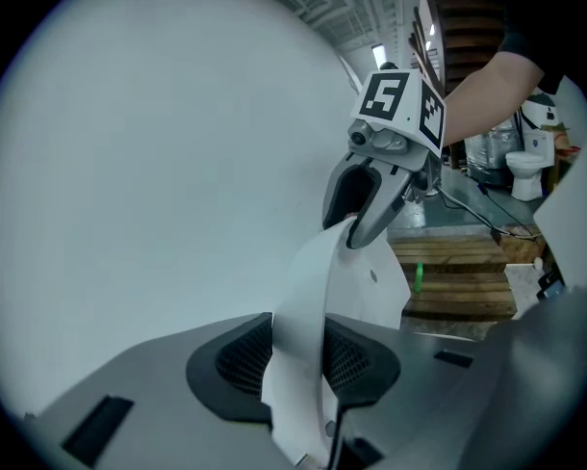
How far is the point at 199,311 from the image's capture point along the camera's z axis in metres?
0.151

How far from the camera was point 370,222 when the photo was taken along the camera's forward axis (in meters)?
0.130

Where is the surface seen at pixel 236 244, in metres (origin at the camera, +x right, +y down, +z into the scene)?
(-0.081, 0.013, 0.198)

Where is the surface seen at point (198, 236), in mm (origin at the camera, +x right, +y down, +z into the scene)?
(-116, 1, 161)

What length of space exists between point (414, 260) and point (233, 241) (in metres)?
1.309

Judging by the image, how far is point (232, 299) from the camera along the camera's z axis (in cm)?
18.6

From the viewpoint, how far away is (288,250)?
0.273 meters

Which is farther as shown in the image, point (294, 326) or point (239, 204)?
point (239, 204)

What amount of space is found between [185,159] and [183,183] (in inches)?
1.30

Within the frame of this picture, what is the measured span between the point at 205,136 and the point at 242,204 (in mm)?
114

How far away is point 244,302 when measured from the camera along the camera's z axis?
199 mm

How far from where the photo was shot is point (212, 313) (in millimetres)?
163

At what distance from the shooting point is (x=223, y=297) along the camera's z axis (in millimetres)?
177

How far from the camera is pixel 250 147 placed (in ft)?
0.730

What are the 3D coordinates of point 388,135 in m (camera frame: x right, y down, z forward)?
(0.092, -0.099, 0.112)

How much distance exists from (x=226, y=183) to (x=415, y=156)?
0.224 m

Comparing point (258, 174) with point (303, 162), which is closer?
point (258, 174)

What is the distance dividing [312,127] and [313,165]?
142 millimetres

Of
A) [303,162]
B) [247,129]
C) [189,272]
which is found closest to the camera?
[189,272]

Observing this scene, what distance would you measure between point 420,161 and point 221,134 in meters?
0.252

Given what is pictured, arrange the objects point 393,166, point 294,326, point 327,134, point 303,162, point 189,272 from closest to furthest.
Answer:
point 294,326
point 393,166
point 189,272
point 303,162
point 327,134

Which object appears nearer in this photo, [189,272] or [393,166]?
[393,166]

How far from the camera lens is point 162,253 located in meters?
0.128
